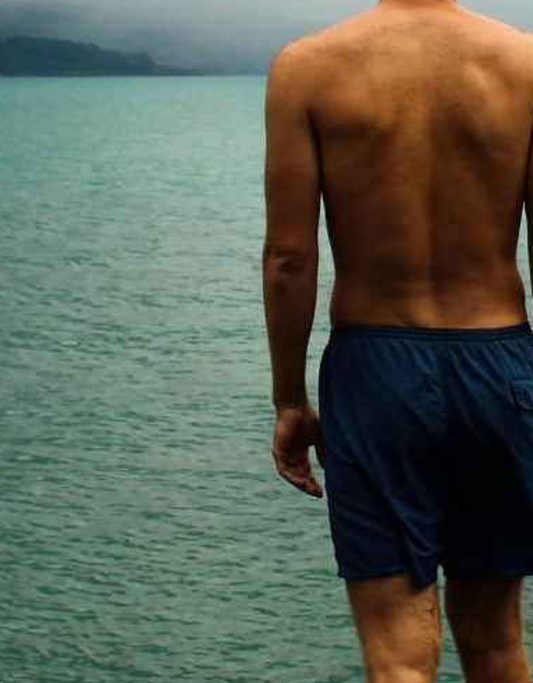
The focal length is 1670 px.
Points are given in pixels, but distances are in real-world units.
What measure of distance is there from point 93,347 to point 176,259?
10.6 m

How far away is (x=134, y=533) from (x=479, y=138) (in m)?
6.97

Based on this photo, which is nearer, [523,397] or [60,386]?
[523,397]

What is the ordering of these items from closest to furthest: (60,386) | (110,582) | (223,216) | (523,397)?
(523,397) < (110,582) < (60,386) < (223,216)

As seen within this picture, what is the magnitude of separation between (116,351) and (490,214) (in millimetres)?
14284

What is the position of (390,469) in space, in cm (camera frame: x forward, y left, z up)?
(412, -31, -32)

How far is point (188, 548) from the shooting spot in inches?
406

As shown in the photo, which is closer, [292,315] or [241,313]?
[292,315]

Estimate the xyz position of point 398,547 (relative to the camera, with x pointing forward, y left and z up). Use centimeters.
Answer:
(413, -33, -51)

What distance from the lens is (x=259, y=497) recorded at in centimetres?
1162

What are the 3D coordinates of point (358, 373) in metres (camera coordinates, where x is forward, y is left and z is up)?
(4.15, -0.23, -0.08)

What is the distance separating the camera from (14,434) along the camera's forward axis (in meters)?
13.8

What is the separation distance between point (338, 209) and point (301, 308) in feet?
0.88

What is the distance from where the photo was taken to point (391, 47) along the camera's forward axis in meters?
4.10

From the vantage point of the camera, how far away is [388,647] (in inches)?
162

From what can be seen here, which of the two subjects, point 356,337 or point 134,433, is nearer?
point 356,337

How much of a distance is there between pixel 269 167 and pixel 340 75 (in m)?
0.29

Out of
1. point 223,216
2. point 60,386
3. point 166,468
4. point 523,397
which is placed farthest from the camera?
point 223,216

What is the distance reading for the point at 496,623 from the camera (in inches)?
169

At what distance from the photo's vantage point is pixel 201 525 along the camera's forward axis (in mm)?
10829

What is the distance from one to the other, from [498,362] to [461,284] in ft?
0.71

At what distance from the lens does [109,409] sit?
1481 centimetres

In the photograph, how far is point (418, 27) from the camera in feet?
13.5
